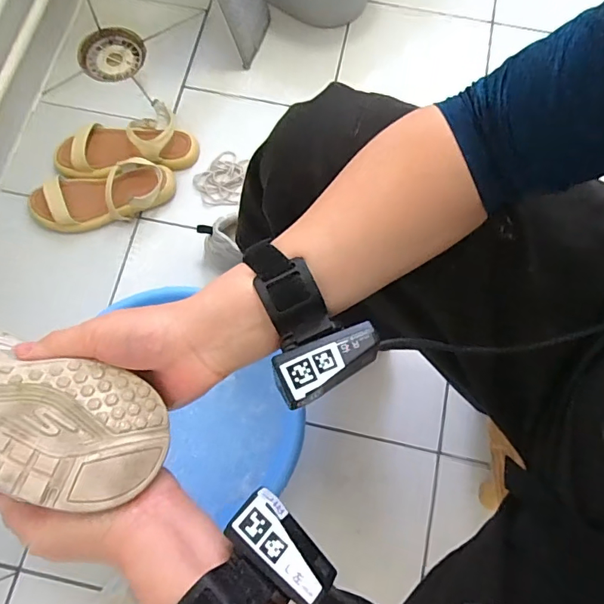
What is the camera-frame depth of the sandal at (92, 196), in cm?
84.6
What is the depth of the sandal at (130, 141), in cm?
87.6
